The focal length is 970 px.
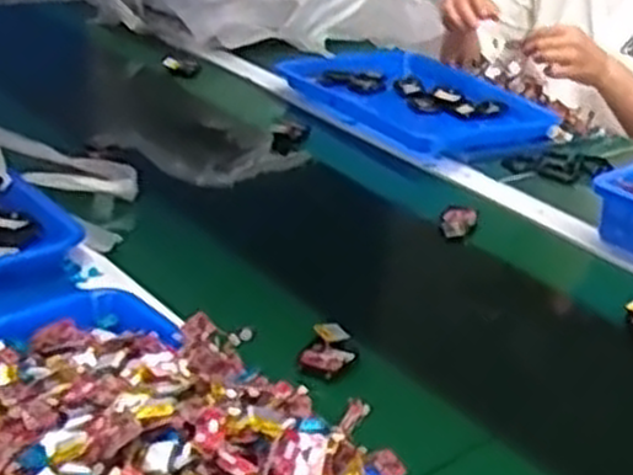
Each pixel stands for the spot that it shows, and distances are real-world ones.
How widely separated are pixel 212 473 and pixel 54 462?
7.8 cm

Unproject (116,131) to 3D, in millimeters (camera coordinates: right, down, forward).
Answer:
(-286, -157, 1482)

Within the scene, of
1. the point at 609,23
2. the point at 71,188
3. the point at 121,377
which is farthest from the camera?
the point at 609,23

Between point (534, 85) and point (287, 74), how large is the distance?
327mm

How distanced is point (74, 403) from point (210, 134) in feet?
2.888

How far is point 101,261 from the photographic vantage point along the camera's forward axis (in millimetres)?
850

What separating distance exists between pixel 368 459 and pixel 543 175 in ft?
1.934

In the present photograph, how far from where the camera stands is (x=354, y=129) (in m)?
1.184

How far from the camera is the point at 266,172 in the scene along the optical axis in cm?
151.3

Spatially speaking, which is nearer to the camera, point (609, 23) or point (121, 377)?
point (121, 377)

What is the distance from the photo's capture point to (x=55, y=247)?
0.836 meters

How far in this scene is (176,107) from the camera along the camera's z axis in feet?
4.594

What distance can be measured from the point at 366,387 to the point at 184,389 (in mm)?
165

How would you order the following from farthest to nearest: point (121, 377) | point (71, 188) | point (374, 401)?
point (71, 188)
point (374, 401)
point (121, 377)

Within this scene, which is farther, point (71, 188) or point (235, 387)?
point (71, 188)

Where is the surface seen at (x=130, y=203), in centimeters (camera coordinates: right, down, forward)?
(-17.5, -3.4, 98.3)

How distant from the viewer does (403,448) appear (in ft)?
2.127

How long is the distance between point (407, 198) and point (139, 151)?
46.9 cm

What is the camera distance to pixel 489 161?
3.559ft

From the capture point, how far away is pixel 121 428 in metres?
0.520

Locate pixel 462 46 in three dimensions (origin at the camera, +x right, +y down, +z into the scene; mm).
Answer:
(197, -260, 1292)

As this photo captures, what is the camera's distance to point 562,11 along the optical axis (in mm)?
1363

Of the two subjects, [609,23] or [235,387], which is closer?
[235,387]
